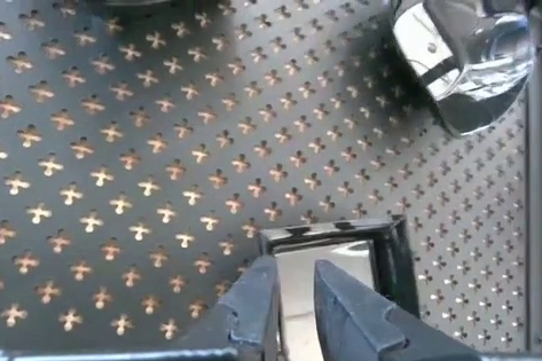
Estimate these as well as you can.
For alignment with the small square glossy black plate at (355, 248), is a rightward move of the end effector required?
yes
